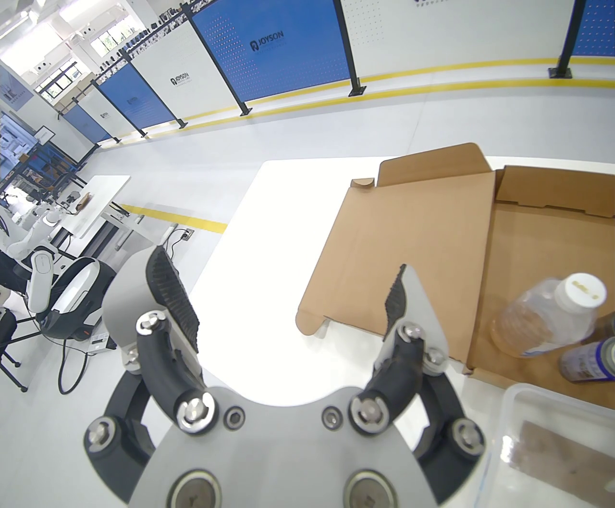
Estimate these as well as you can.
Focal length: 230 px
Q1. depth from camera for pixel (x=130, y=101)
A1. 3.586m.

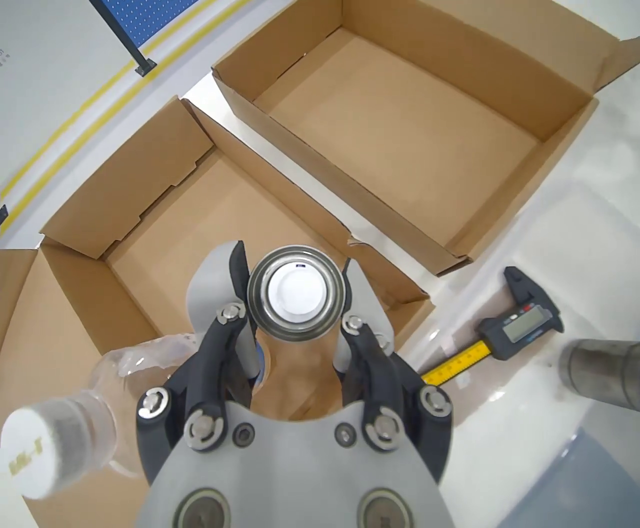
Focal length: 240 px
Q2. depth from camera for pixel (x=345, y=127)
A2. 0.284m.

